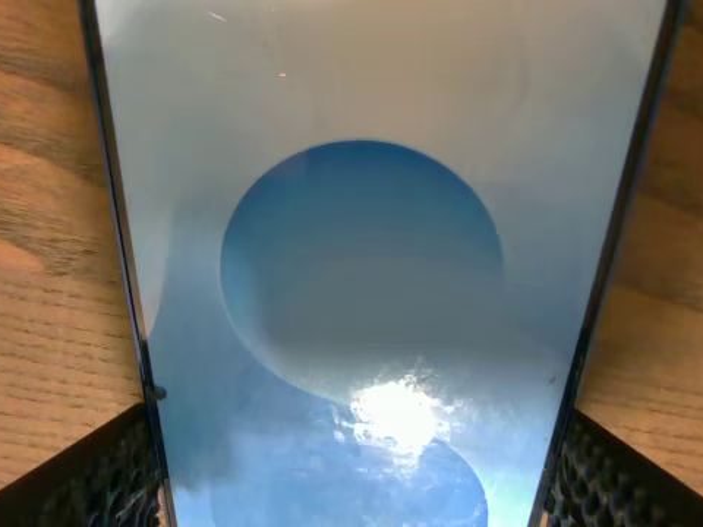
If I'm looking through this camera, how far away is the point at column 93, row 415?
~98 millimetres
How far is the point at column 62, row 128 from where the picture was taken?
~75 millimetres
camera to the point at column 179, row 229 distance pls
~78 millimetres
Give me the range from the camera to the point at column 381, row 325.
~82 millimetres
